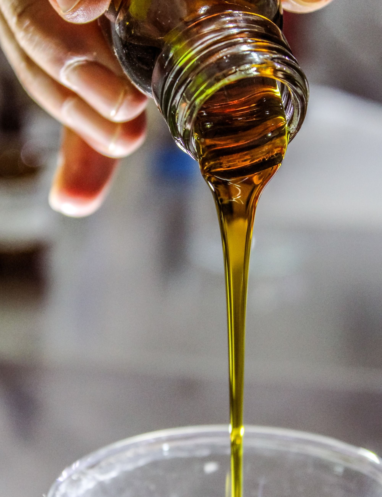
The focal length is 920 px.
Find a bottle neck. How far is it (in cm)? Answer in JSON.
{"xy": [223, 66], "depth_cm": 17.7}
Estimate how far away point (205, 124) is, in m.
0.188
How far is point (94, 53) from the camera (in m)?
0.240
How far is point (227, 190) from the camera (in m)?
0.192
